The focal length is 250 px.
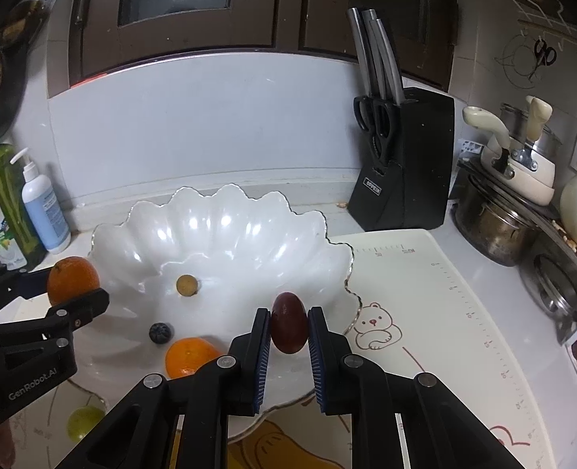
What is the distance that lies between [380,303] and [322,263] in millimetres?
89

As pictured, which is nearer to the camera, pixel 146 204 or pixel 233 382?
pixel 233 382

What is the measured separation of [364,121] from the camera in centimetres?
30.5

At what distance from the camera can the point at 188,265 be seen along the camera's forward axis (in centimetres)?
27.5

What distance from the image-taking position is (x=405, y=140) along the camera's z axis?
265mm

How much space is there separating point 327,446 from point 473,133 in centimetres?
54.2

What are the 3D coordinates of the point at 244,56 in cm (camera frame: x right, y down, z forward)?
(-5.9, -24.5, 26.8)

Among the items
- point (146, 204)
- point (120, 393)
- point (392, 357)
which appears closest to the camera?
point (120, 393)

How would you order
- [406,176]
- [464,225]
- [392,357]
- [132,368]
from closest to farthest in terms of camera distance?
[132,368]
[392,357]
[406,176]
[464,225]

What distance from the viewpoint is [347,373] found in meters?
0.067

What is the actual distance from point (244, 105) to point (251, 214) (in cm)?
16.2

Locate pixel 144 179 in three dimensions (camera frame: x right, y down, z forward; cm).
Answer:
(-22.6, -9.0, 33.4)

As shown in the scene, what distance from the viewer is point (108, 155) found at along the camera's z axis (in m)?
0.290

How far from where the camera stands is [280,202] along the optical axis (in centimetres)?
28.8

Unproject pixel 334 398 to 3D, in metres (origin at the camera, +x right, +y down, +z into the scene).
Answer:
(0.013, 0.048, 0.059)

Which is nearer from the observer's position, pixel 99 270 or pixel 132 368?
pixel 132 368

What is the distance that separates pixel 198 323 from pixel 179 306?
3.2 cm

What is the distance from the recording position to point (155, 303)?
227 mm

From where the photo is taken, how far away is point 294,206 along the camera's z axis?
0.414 metres

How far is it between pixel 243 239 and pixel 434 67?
535 mm

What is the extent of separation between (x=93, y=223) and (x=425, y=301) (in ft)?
1.718

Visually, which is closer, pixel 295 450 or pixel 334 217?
pixel 295 450

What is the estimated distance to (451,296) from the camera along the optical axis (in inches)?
10.51
